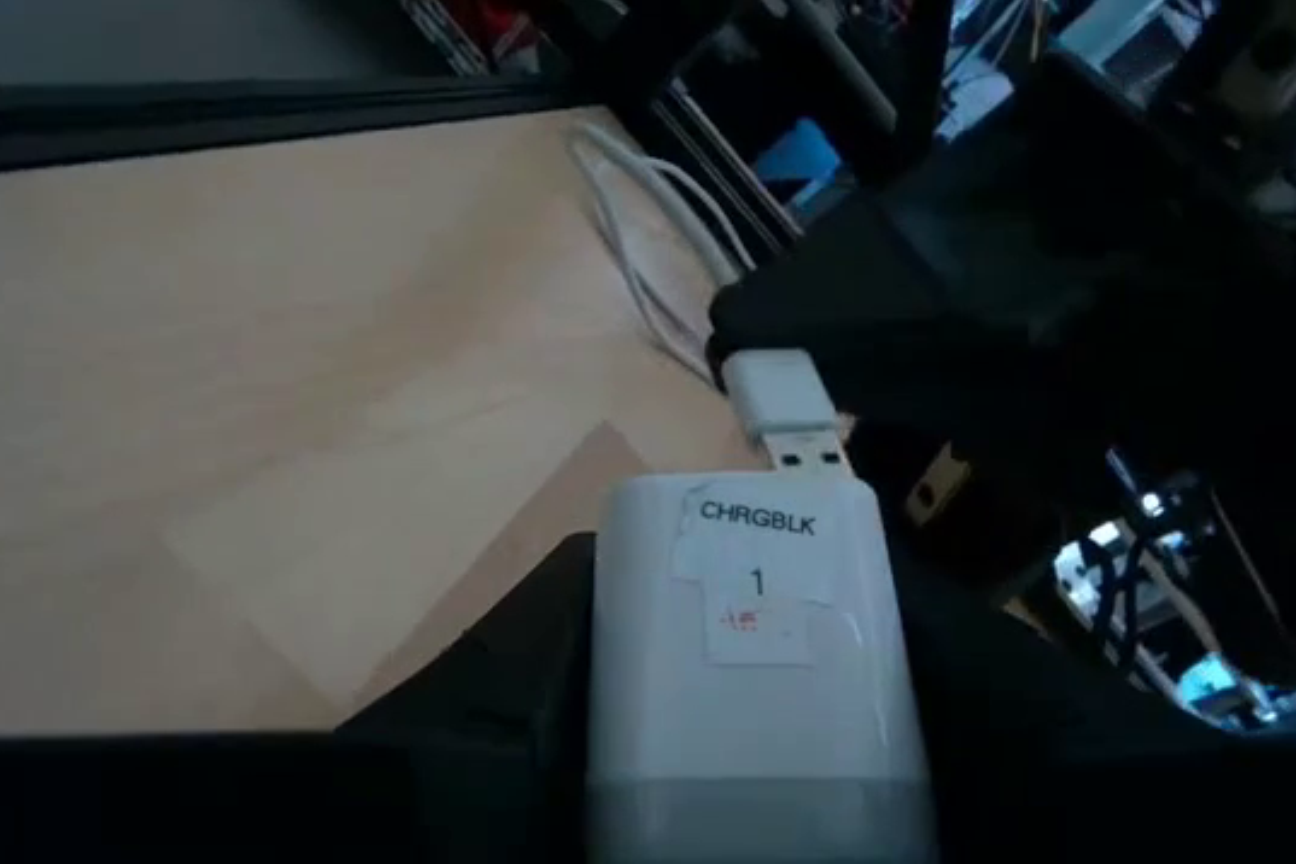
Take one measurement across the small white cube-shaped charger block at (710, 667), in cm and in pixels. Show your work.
Physical size: about 3.0 cm
Opposite edges: (592, 667), (906, 667)
Size in pixels = 906 - 592 = 314 px
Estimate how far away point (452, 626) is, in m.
0.159
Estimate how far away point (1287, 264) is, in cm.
12.5
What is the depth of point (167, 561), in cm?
12.4
